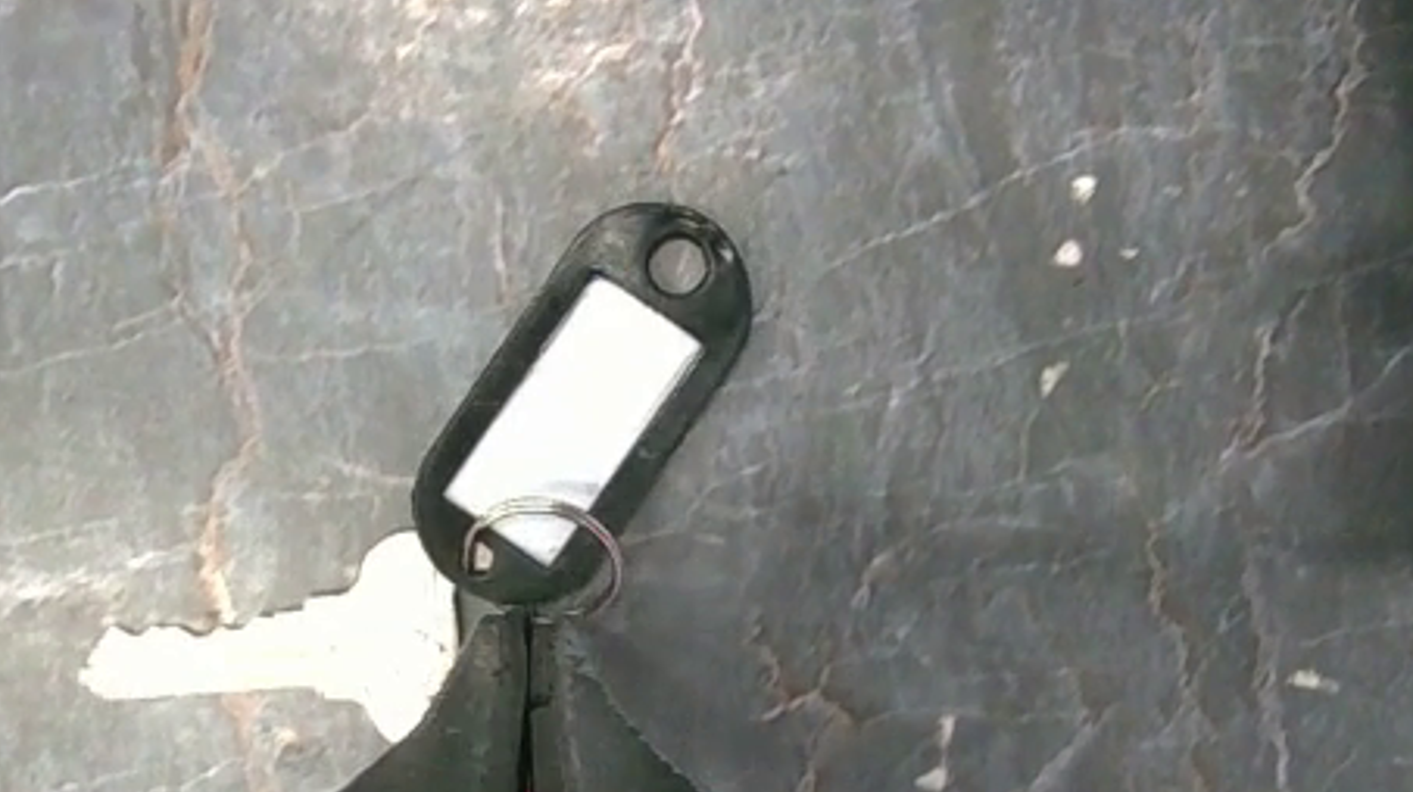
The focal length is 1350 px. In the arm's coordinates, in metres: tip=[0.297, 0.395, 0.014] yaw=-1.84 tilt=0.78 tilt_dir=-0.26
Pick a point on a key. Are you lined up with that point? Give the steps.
Key: pixel (360, 647)
Spot straight below the gripper: (528, 630)
Offset right in the image ≈ -0.019 m
Offset up in the image ≈ -0.002 m
Image right, in the arm's axes = (cos(yaw), sin(yaw)) = (cos(-1.84), sin(-1.84)) = (-0.266, -0.964)
Image up, in the arm's axes = (-sin(yaw), cos(yaw)) = (0.964, -0.266)
Move = offset right * image right + offset up * image up = -0.019 * (-0.266, -0.964) + (-0.002) * (0.964, -0.266) = (0.003, 0.019) m
Goal = tip + move = (0.297, 0.395) + (0.003, 0.019) = (0.300, 0.414) m
Distance to move = sqrt(0.003^2 + 0.019^2) = 0.019 m
Lined up (within 0.02 m)? 0.019 < 0.02, so yes
